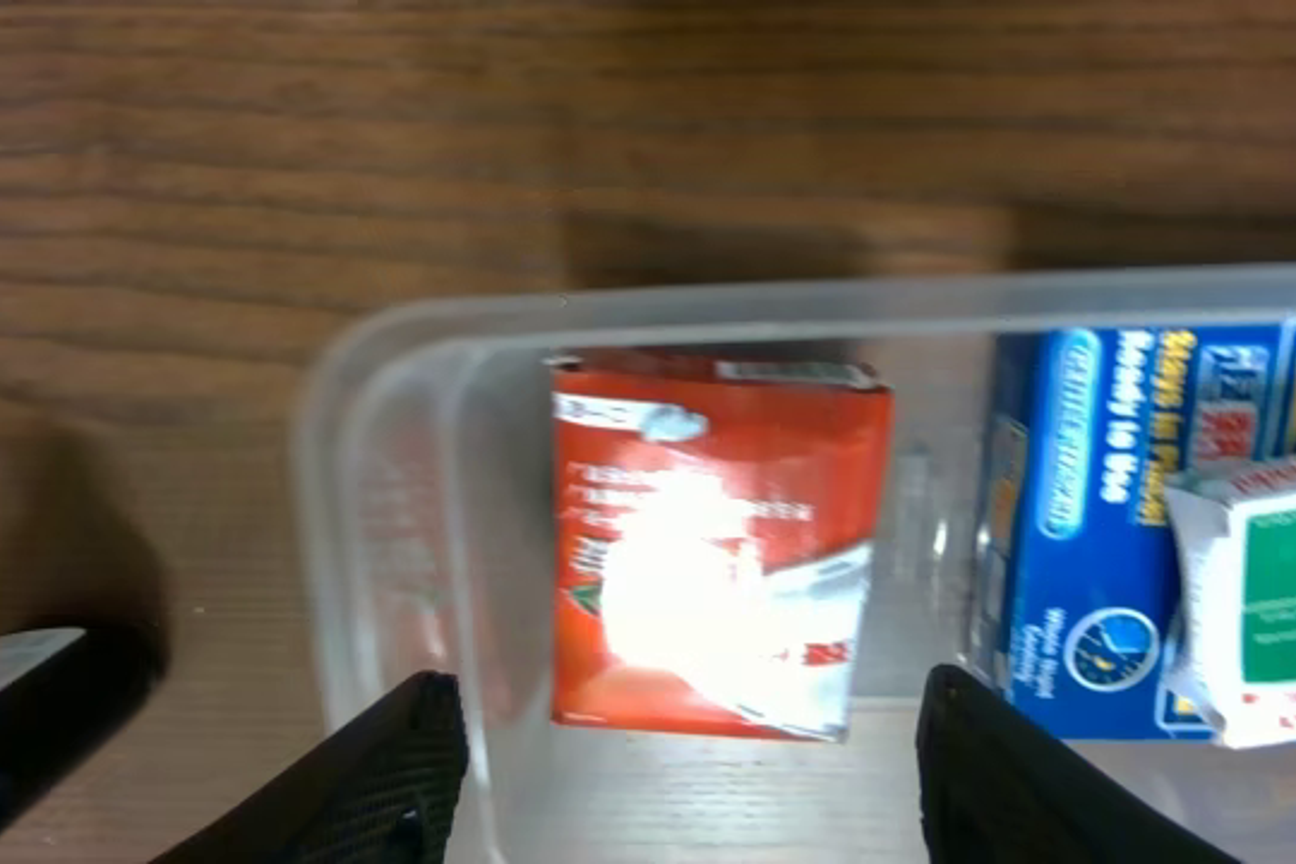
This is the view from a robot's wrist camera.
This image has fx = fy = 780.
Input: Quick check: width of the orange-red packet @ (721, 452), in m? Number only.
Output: 0.067
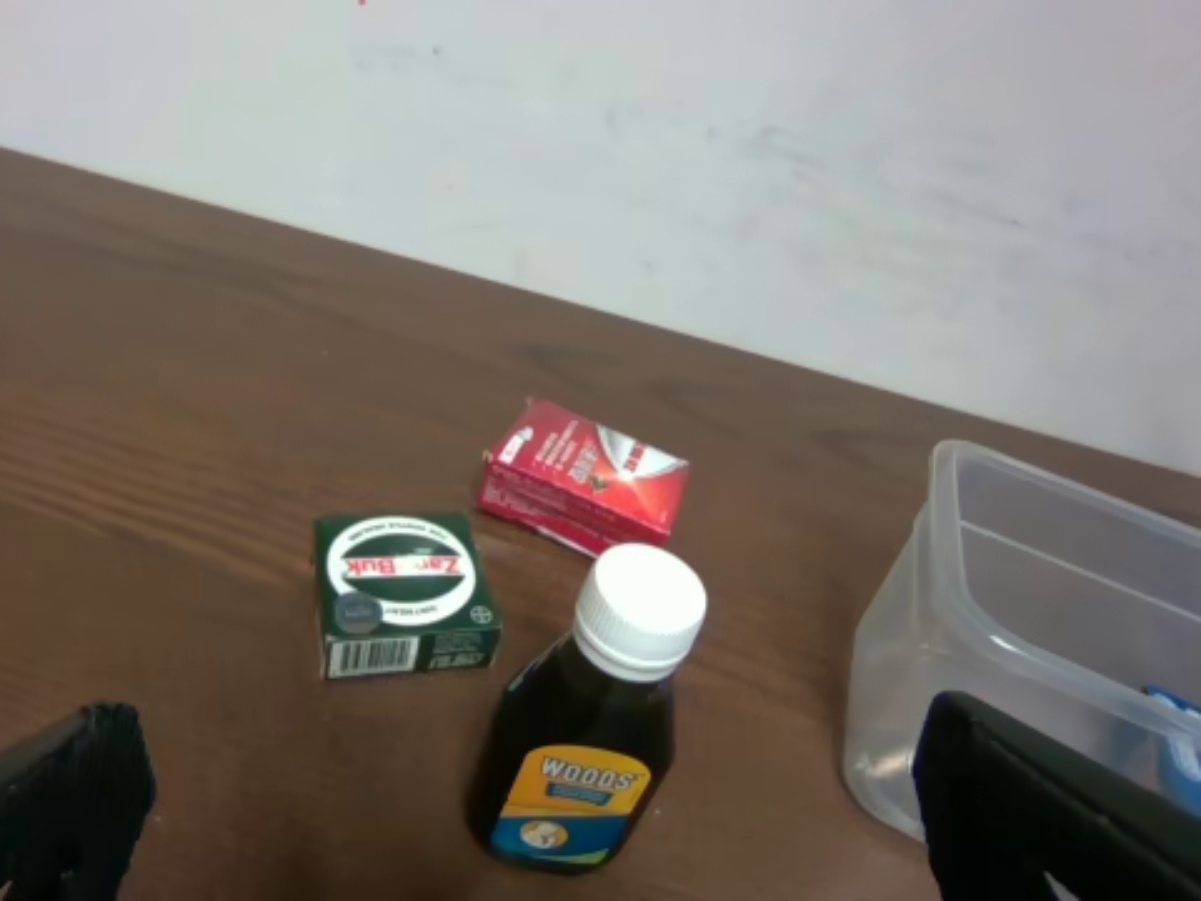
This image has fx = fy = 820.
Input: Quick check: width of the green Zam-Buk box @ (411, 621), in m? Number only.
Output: 0.062
